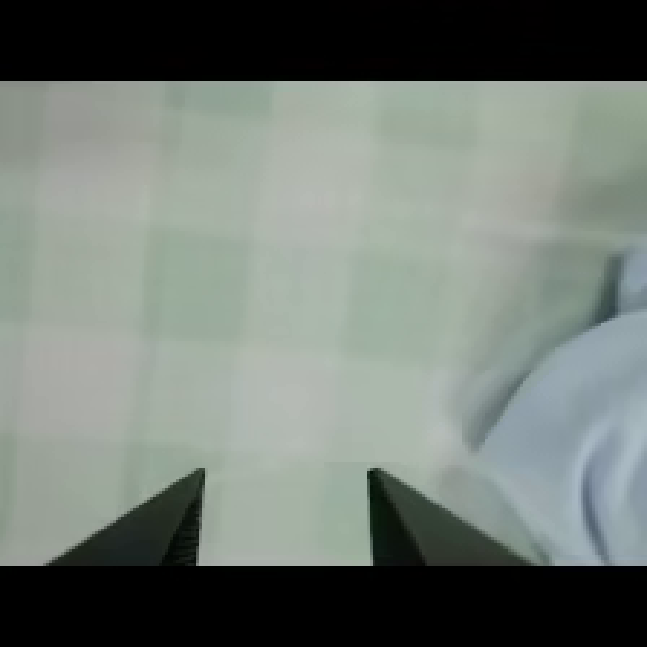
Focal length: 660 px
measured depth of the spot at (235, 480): 28 centimeters
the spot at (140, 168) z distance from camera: 26 centimeters
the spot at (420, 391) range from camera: 29 centimeters
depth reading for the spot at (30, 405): 26 centimeters
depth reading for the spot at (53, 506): 27 centimeters
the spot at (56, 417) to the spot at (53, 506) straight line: 4 centimeters
